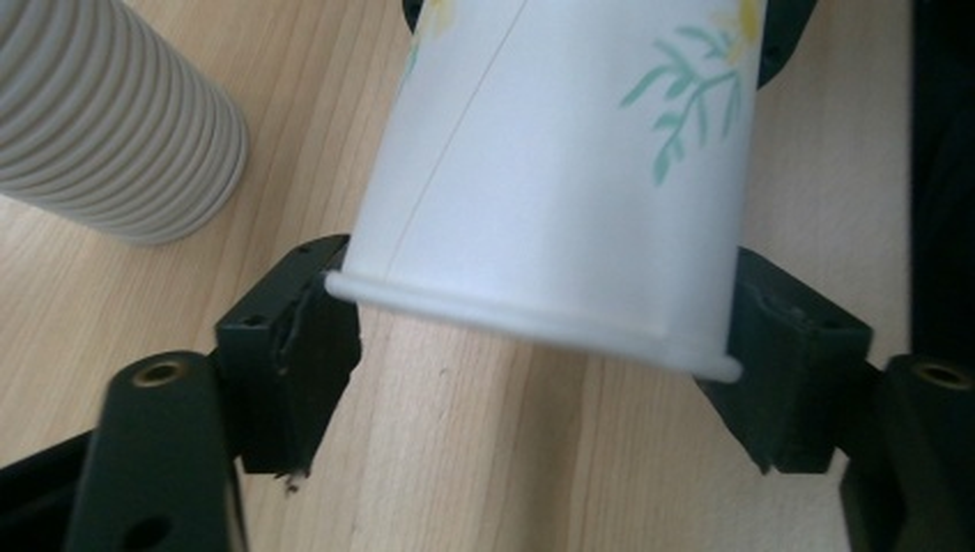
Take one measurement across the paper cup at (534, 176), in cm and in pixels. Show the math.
Real size ~ 5.5 cm
Edges: (376, 166), (741, 191)
Apparent size = sqrt((741 - 376)**2 + (191 - 166)**2) = 366 px
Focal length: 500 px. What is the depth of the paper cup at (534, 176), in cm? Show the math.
Depth = focal length * real size / apparent size = 500 * 5.5 / 366 = 7.5 cm
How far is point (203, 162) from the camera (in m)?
0.180
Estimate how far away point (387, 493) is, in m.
0.157
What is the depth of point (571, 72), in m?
0.067
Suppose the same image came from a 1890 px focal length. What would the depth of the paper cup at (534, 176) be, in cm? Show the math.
Depth = focal length * real size / apparent size = 1890 * 5.5 / 366 = 28.4 cm
